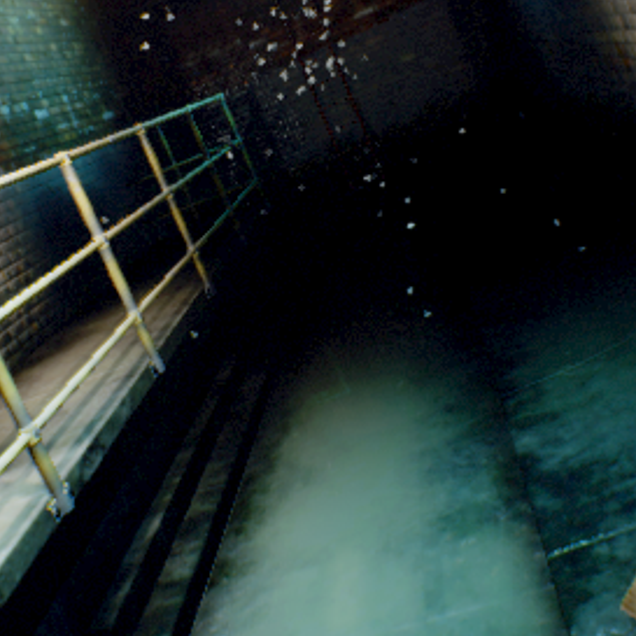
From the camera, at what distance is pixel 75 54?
775cm

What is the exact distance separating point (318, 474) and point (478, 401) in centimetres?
101

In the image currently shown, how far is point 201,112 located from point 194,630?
7.30 metres

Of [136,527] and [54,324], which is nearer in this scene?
[136,527]

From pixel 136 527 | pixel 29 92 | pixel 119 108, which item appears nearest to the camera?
pixel 136 527

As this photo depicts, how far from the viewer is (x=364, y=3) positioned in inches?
354

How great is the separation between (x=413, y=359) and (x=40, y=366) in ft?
8.34

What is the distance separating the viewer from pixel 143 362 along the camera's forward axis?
432 centimetres

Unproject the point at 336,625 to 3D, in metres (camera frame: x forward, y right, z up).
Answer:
(3.43, 0.07, -1.21)

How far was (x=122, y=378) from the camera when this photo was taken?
165 inches

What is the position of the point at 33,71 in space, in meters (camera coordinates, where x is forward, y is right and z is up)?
(6.78, -2.74, 2.39)

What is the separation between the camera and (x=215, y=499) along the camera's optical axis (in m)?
4.51

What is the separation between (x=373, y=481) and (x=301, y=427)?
100 cm

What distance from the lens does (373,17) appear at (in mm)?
9056

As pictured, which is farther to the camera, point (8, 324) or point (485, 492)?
point (8, 324)

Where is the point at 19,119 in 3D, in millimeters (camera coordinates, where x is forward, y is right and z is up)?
(6317, -2640, 1770)

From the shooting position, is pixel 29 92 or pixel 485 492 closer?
pixel 485 492

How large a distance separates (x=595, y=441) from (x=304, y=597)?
1.47 m

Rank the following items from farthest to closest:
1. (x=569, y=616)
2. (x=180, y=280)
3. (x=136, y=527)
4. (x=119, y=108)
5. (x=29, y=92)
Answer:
(x=119, y=108) → (x=29, y=92) → (x=180, y=280) → (x=136, y=527) → (x=569, y=616)

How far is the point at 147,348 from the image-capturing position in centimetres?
430

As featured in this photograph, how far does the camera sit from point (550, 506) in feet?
10.9

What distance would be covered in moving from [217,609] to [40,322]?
2.93 m

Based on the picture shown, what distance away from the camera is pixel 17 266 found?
18.9ft
